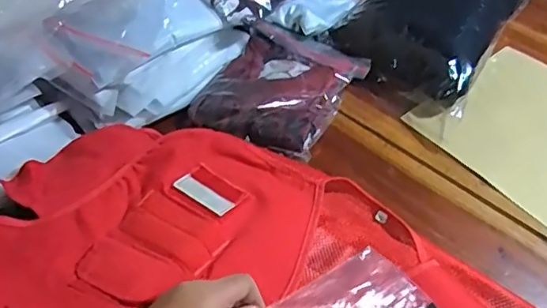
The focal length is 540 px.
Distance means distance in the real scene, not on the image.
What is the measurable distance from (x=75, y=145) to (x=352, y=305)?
1.244 feet

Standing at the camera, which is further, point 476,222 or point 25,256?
point 476,222

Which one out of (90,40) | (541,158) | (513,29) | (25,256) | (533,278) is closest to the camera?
(25,256)

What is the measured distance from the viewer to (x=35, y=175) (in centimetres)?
60.1

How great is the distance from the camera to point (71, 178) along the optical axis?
0.577 m

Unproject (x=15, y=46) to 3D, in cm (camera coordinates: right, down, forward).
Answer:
(-27.9, -11.7, 58.4)

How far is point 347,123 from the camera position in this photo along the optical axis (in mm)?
728

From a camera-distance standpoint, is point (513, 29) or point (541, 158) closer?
point (541, 158)

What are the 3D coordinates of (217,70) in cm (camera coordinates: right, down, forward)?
(-7.7, -11.6, 75.1)

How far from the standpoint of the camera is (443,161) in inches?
27.51

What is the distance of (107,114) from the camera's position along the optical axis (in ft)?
2.260

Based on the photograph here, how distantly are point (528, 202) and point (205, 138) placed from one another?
15.94 inches

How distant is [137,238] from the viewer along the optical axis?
539 millimetres

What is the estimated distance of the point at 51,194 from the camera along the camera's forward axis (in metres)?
0.561

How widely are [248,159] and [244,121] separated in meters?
0.091

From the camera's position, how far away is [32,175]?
60.1 cm

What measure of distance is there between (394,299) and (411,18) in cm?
43.0

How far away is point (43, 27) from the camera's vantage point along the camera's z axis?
1.957 feet

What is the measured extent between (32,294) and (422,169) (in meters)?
0.470

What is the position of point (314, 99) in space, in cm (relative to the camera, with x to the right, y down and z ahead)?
(5.4, -7.2, 72.2)

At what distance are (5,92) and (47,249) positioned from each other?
0.217 m

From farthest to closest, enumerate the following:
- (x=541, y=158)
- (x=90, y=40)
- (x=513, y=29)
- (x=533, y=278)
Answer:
1. (x=513, y=29)
2. (x=541, y=158)
3. (x=90, y=40)
4. (x=533, y=278)
